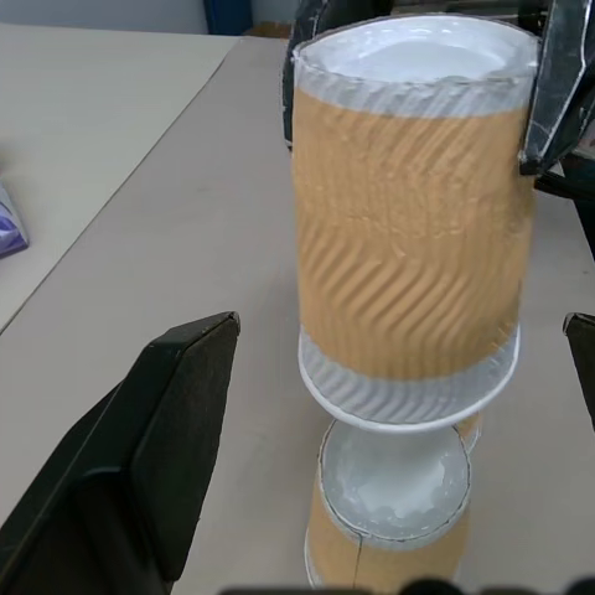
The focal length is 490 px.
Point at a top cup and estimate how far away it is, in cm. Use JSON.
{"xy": [415, 198], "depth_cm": 9.1}
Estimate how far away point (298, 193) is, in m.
0.110
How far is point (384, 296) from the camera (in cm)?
10.4
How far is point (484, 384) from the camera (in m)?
0.118
